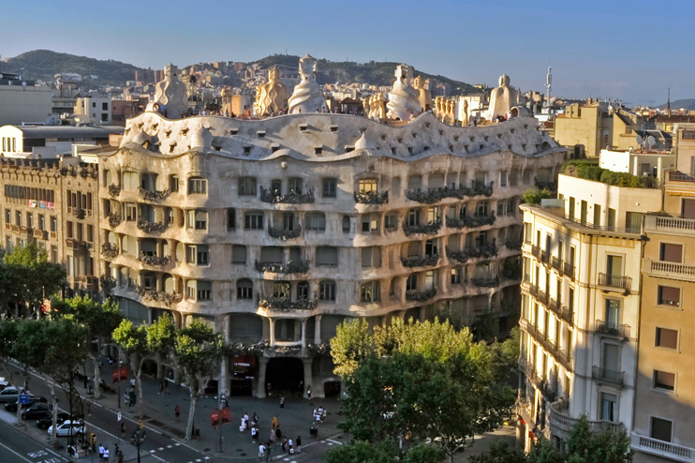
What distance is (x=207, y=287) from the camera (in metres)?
78.7

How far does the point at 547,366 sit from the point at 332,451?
20296mm

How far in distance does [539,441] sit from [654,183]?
50.9ft

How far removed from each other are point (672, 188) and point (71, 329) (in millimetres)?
40631

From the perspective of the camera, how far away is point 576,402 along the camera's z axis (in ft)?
180

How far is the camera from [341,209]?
78321 mm

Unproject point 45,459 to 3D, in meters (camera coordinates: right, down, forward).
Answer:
(-19.71, 14.87, 62.53)

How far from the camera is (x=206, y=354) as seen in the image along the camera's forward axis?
220 feet

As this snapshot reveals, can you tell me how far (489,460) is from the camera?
51.2 m

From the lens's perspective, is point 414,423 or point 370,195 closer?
point 414,423

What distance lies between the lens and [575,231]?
55.4m

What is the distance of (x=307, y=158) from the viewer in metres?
78.3

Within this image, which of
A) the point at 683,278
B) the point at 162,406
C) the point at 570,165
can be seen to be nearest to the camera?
the point at 683,278

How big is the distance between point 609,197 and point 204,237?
3533cm

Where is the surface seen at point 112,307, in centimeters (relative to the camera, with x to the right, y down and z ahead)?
(-1900, 618, 7763)

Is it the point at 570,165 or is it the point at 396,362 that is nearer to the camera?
the point at 396,362

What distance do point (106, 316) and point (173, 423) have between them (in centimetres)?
1039

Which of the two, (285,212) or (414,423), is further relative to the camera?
(285,212)

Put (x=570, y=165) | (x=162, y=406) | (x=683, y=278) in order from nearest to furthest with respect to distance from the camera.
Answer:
(x=683, y=278) < (x=570, y=165) < (x=162, y=406)

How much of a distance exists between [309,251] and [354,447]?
3502 cm

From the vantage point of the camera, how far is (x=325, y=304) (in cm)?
7860

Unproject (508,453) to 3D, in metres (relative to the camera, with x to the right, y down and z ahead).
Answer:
(8.37, 11.58, 50.90)

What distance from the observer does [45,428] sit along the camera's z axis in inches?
2704
